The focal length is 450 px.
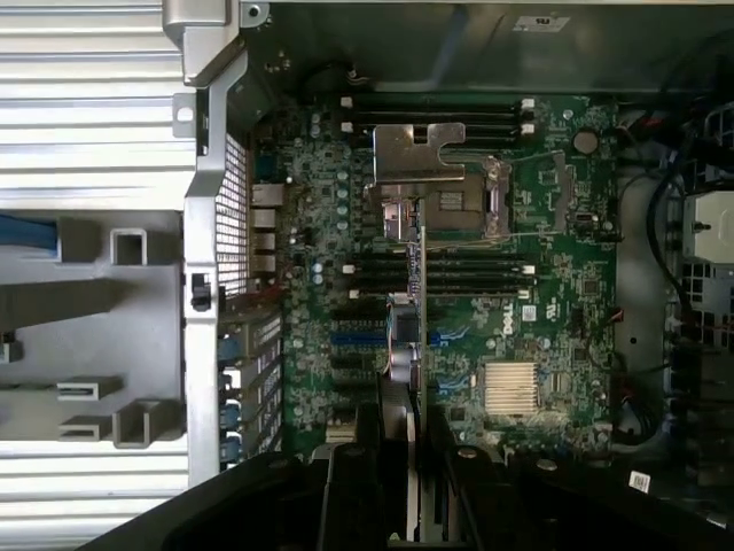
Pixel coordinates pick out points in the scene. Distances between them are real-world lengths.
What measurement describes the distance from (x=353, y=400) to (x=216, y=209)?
21.7 centimetres

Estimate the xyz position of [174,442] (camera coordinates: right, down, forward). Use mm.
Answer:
(-176, 148, 411)

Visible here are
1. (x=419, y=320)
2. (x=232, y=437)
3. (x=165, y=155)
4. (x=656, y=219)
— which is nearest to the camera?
(x=419, y=320)

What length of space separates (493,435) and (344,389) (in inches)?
5.24

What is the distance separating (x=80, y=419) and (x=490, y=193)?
40.3 centimetres

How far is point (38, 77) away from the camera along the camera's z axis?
400 mm

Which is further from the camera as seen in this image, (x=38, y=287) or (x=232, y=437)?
(x=38, y=287)

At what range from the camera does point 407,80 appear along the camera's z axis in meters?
0.362

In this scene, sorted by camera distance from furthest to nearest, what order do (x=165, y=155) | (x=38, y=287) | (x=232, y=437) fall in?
(x=165, y=155), (x=38, y=287), (x=232, y=437)

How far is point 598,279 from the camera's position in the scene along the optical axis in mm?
379

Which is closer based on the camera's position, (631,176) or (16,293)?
(16,293)

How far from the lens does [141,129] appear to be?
1.317ft

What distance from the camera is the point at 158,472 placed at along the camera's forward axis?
1.354ft

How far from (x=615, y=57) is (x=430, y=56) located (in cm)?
12.8

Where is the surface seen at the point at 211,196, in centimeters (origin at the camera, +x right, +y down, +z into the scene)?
(-7.9, -4.3, 23.0)

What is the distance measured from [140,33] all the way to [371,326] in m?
0.329

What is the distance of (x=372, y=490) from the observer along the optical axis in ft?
0.291

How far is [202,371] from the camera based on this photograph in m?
0.234

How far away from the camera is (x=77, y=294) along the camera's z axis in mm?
356

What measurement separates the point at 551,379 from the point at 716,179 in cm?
20.1

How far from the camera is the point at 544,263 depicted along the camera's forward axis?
37.9cm

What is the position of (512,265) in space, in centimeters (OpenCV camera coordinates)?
(12.1, -1.2, 37.4)

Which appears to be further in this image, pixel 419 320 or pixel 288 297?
pixel 288 297
